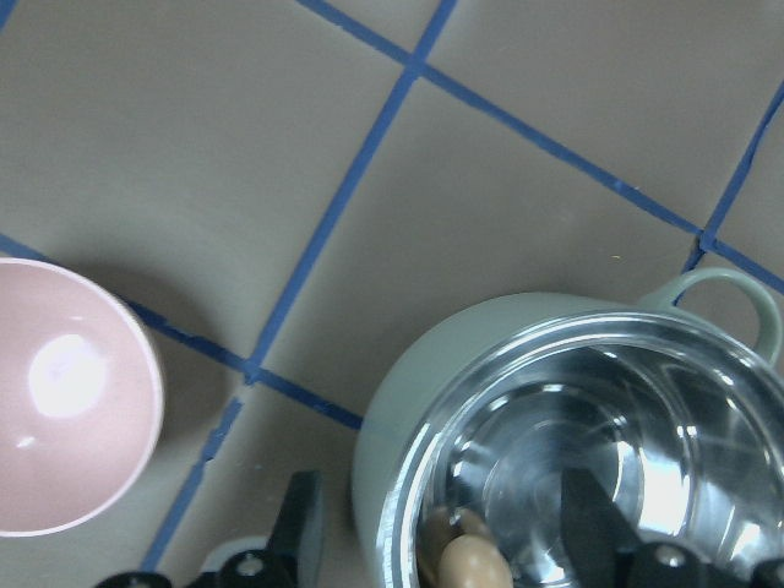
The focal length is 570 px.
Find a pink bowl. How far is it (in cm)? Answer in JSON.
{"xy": [80, 373], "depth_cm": 35.7}
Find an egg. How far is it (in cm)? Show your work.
Position in the image: (472, 562)
Edges: (440, 561), (505, 561)
Apparent size = 505 - 440 = 65 px
True size: about 4.1 cm
Distance from the camera = focal length * true size / apparent size = 570 * 4.1 / 65 = 36.0 cm
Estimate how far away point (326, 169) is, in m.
0.381
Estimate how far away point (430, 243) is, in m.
0.391
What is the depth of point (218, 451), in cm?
37.8
